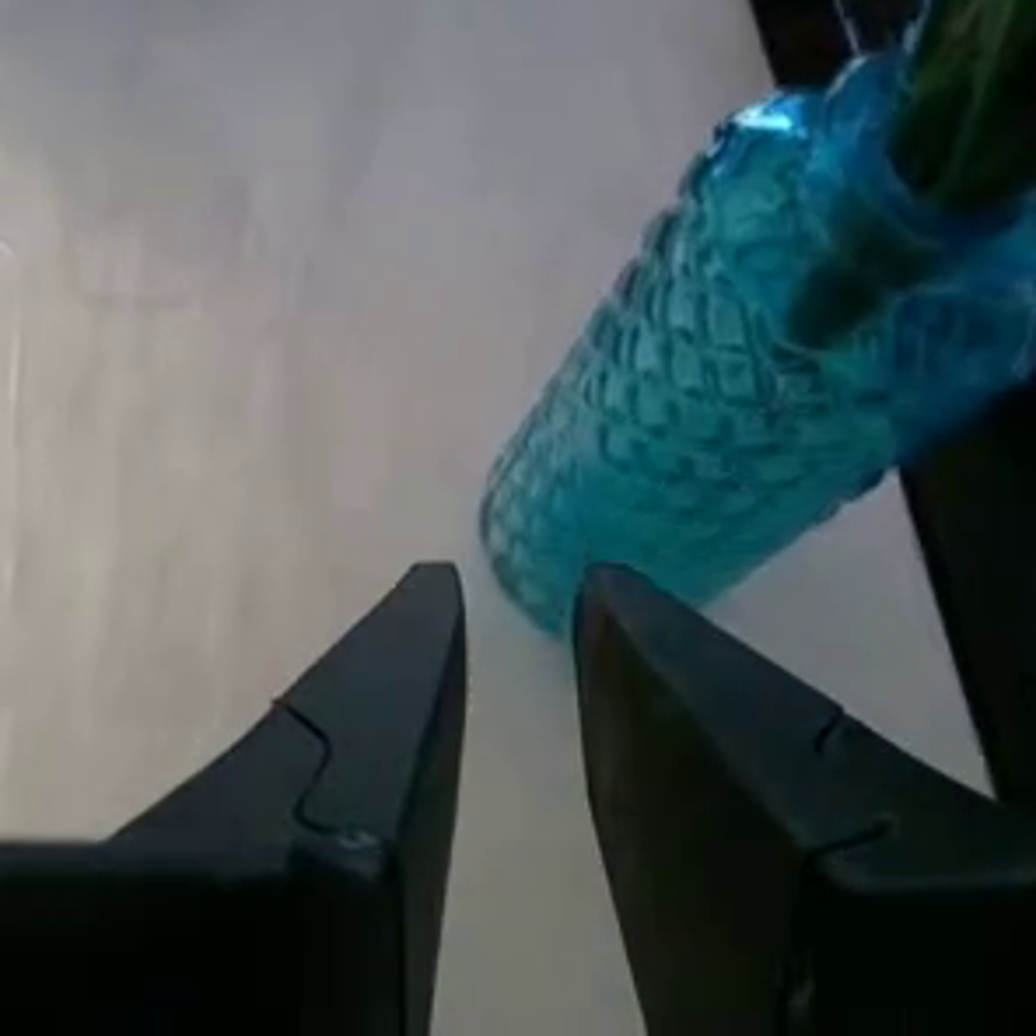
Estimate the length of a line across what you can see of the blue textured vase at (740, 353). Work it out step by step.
Actual span ≈ 4.9 cm
Endpoints: (625, 277), (900, 459)
Span in pixels = √((900 - 625)² + (459 - 277)²) = 330 px
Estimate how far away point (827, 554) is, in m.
0.28
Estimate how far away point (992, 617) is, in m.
0.27
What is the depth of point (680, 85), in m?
0.34
